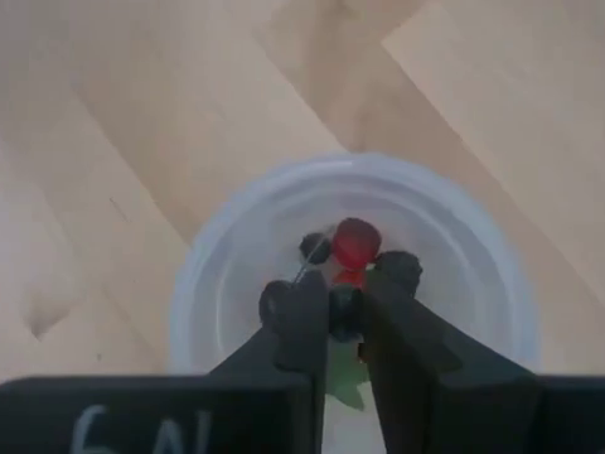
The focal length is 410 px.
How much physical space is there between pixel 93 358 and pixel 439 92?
8.72 inches

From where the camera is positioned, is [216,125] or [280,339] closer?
[280,339]

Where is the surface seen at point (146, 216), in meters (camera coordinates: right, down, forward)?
(-0.081, -0.006, 0.214)

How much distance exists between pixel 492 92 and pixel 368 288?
15.4cm

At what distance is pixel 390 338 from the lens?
78 mm

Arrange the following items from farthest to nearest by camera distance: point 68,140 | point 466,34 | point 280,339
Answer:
point 68,140
point 466,34
point 280,339

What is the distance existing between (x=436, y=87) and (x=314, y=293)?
15.4cm

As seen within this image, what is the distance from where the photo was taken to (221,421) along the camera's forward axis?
0.036m

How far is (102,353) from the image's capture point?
212 millimetres

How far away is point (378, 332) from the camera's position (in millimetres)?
87

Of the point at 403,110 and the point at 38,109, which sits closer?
the point at 403,110

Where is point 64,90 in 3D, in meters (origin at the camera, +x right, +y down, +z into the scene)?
(-0.129, -0.074, 0.224)

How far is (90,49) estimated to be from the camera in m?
0.224

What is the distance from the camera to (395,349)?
0.245ft

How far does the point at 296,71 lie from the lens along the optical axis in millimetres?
210

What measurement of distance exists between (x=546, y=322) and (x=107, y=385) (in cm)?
20.4

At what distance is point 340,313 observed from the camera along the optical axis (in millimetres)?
102
